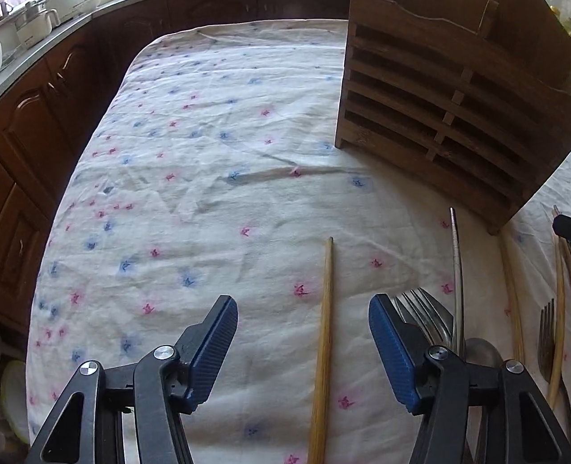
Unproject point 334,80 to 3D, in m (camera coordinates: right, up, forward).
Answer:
(0.049, 0.155, 0.249)

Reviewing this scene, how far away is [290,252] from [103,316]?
11.6cm

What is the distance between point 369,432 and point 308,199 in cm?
13.6

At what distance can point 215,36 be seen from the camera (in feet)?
1.026

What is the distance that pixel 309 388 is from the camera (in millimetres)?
113

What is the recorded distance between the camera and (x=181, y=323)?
5.07 inches

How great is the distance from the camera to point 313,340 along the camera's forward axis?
0.411 ft

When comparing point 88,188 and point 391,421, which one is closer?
point 391,421

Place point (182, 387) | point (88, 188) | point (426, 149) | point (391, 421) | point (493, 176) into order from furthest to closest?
point (88, 188), point (426, 149), point (493, 176), point (391, 421), point (182, 387)

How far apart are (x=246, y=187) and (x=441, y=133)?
12.6 centimetres

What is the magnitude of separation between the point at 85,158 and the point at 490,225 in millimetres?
339

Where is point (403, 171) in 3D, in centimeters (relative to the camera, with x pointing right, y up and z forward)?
(8.5, 4.4, 18.2)

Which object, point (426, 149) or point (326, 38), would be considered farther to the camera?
point (326, 38)

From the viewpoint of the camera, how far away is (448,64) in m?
0.104

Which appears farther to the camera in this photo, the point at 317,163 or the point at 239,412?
the point at 317,163

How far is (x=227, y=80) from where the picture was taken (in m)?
0.252

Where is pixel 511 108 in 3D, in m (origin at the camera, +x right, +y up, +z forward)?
(0.115, 0.064, 0.095)

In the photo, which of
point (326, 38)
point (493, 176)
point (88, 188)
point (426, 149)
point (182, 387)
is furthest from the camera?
point (326, 38)

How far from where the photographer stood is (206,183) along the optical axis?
0.176 meters

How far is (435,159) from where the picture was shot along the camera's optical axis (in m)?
0.155

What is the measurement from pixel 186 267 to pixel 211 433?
0.089 meters

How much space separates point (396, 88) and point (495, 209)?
0.103m

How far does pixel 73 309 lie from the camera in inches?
5.06
